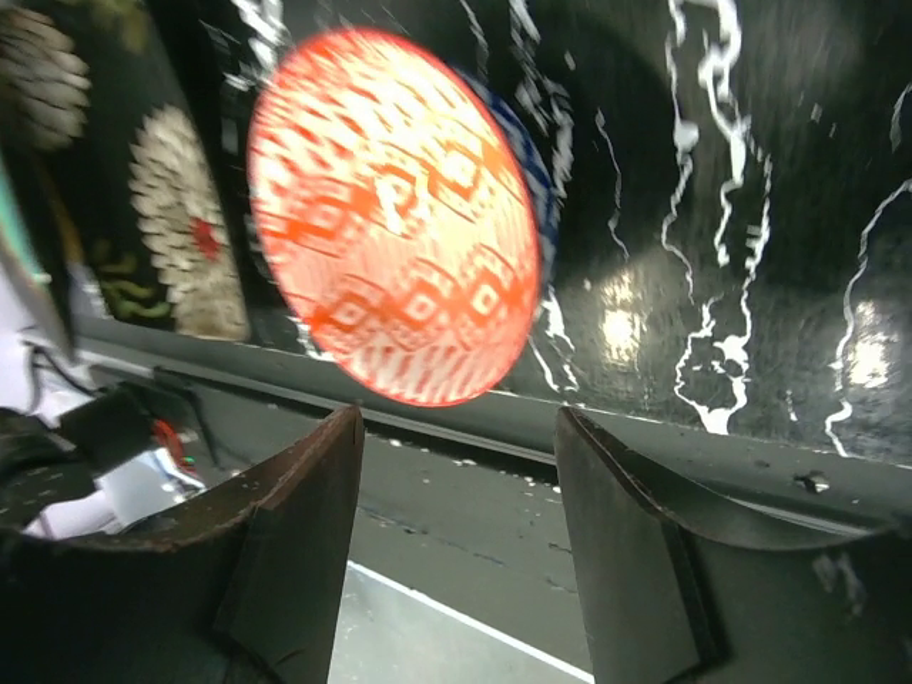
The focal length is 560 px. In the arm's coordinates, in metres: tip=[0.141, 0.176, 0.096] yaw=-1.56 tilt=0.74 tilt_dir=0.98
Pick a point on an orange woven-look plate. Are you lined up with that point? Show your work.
Orange woven-look plate: pixel (394, 214)
Where the gripper would land if lowered straight down: (591, 316)
Error right in the picture ≈ -0.081 m
Error up in the picture ≈ 0.031 m
Picture right, in the arm's axes = (cos(yaw), sin(yaw)) = (cos(-1.56), sin(-1.56)) = (0.011, -1.000)
Picture up, in the arm's axes = (-sin(yaw), cos(yaw)) = (1.000, 0.011)
Move = error right · picture right + error up · picture up = -0.081 · (0.011, -1.000) + 0.031 · (1.000, 0.011) = (0.030, 0.081) m
Target = tip + move = (0.141, 0.176) + (0.030, 0.081) = (0.171, 0.257) m
Length of the move = √(0.030² + 0.081²) = 0.086 m
Lined up (within 0.02 m)? 0.086 ≥ 0.02, so no
